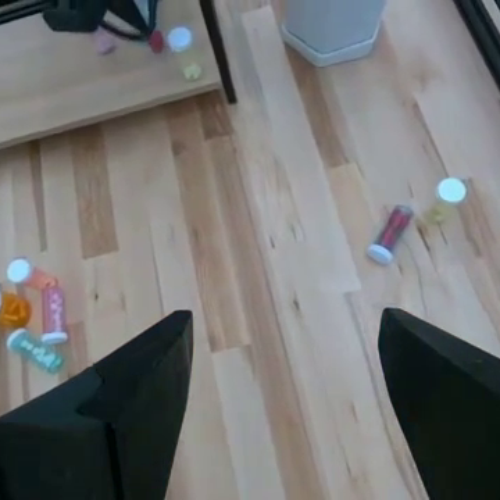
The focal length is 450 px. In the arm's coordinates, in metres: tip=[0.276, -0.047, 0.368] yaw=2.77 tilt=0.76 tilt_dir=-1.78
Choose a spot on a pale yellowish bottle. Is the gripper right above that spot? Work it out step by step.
Pale yellowish bottle: pixel (452, 186)
Where the gripper would land: (313, 410)
Gap right in the image ~ 0.149 m
Gap up in the image ~ 0.203 m
Image right, in the arm's axes = (cos(yaw), sin(yaw)) = (cos(2.77), sin(2.77)) = (-0.932, 0.363)
Image up, in the arm's axes = (-sin(yaw), cos(yaw)) = (-0.363, -0.932)
Move = gap right * image right + gap up * image up = 0.149 * (-0.932, 0.363) + 0.203 * (-0.363, -0.932) = (-0.213, -0.135) m
Target = tip + move = (0.276, -0.047) + (-0.213, -0.135) = (0.063, -0.182) m
Length of the move = sqrt((-0.213)**2 + (-0.135)**2) = 0.252 m
Lined up (within 0.02 m)? 0.252 >= 0.02, so no
